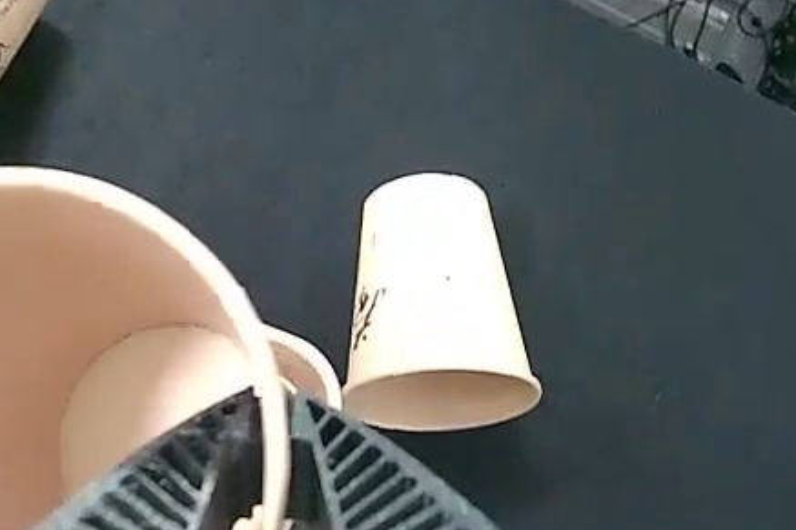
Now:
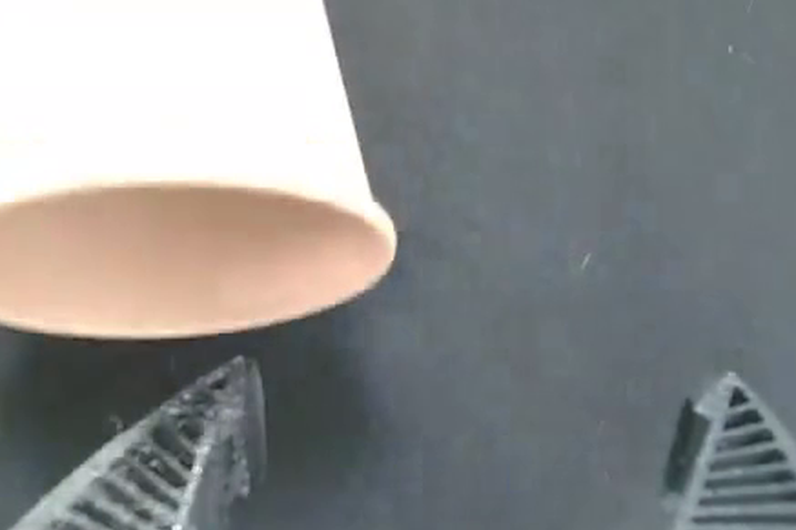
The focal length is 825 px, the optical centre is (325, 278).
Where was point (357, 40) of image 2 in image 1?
[506, 229]
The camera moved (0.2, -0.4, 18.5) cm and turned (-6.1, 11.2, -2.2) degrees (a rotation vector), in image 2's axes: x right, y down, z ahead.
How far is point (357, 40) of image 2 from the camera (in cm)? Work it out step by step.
In image 1: (506, 229)
Lens distortion: small
With the camera's turn undone = (506, 229) rotated by (6.1, -11.2, 2.2) degrees = (346, 146)
Disparity in y = 146 - 40 = 106 px
Pixels from centre = 146 - 278 = -132 px
Depth = (focal length * move down - pixels from centre * move ahead) / disparity = (825 * (-0.4) - (-132) * 18.5) / 106 = (-330 - (-2442)) / 106 = 2112 / 106 = 19.9 cm
